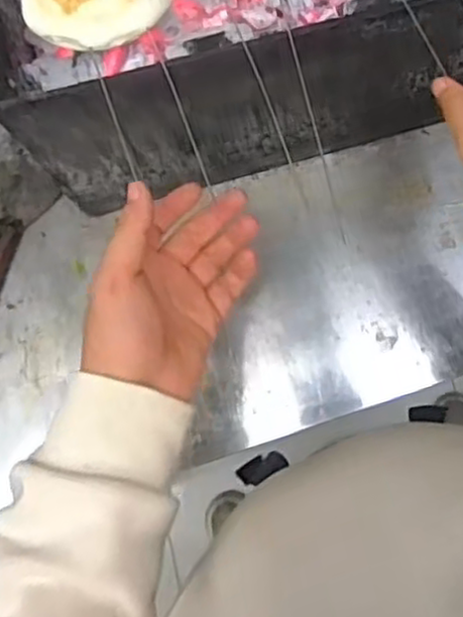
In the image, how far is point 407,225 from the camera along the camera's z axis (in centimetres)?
72.6

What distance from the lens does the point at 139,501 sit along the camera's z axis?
0.429 metres

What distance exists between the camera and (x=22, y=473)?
17.13 inches

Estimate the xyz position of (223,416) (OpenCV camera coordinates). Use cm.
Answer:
(-0.2, 9.3, 71.5)

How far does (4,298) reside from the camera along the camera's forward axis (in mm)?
750

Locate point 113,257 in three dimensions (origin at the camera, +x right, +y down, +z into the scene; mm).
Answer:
(-66, -34, 434)

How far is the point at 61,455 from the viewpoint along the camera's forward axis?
1.418 ft

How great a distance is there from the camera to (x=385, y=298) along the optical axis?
706 mm

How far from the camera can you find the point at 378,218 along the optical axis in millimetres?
733

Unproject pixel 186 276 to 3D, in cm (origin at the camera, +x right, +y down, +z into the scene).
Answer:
(-2.8, -2.6, 50.0)

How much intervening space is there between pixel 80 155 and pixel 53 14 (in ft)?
0.433

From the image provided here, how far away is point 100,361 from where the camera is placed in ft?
1.422

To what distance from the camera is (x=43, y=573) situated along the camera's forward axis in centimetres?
41.5
